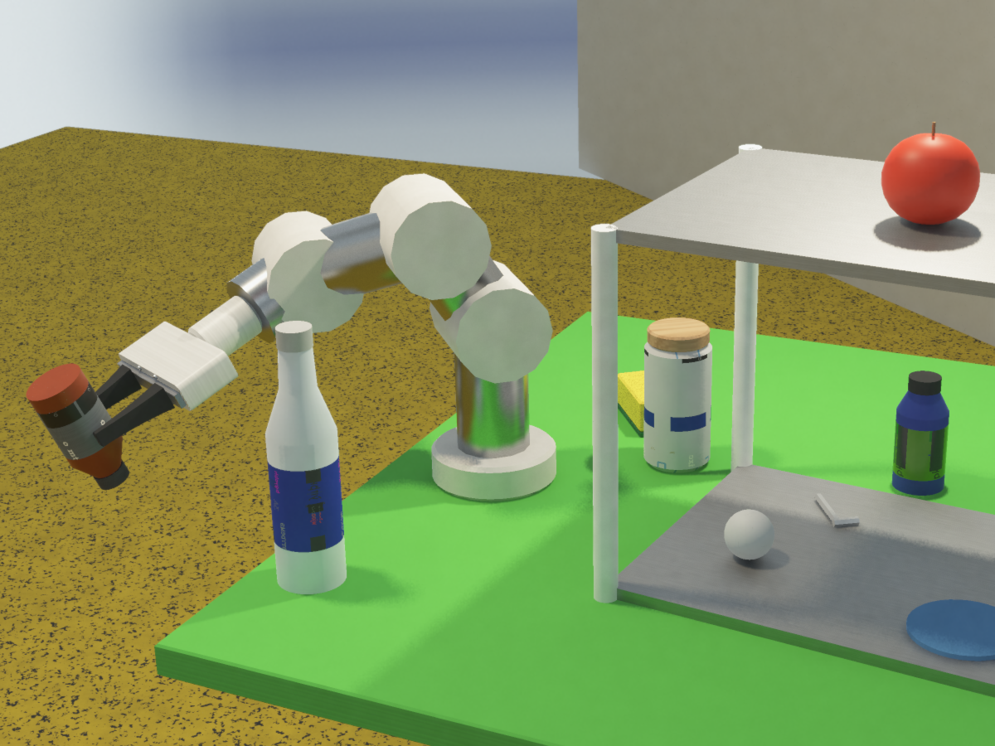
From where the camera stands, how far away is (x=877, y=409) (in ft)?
5.948

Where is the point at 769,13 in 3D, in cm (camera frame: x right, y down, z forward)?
(81.7, -108.2, 519.4)

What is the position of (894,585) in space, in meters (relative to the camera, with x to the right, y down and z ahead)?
(0.329, 0.177, 1.433)

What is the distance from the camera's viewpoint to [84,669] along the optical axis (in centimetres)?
316.1

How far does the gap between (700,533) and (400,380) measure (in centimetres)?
296.7

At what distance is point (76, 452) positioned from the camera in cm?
153.1

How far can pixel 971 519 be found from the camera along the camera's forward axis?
1.543m

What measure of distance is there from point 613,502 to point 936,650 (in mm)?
278

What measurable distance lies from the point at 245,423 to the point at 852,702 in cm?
306.6

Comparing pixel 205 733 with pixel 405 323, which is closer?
pixel 205 733

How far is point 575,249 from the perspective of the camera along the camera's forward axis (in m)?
5.482

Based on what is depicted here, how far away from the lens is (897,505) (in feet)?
5.163

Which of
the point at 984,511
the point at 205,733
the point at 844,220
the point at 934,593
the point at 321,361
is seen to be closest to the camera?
the point at 844,220

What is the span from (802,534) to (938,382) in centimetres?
20.1

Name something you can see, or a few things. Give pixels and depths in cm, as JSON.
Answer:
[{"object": "bottle", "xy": [78, 423], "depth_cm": 151.6}, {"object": "hex key", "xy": [833, 515], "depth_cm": 154.3}]

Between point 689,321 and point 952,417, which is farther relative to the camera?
point 952,417

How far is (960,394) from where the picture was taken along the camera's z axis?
184.3cm

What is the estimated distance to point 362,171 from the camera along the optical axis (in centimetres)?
647.6
